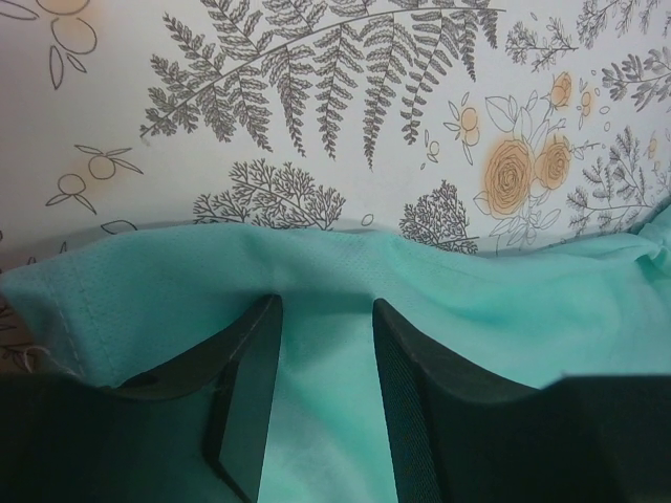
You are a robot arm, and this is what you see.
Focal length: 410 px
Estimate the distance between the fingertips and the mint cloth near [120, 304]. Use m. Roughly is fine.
0.07 m
